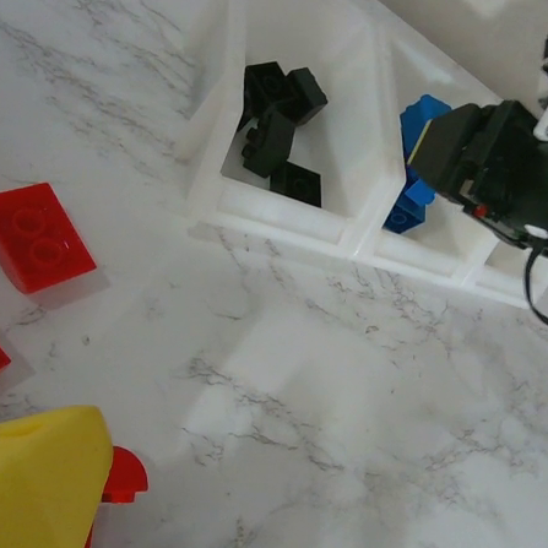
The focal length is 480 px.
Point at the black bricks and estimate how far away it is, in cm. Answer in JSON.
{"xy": [276, 128], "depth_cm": 32.4}
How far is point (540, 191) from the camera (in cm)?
26.9
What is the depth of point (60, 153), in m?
0.261
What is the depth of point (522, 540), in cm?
41.4
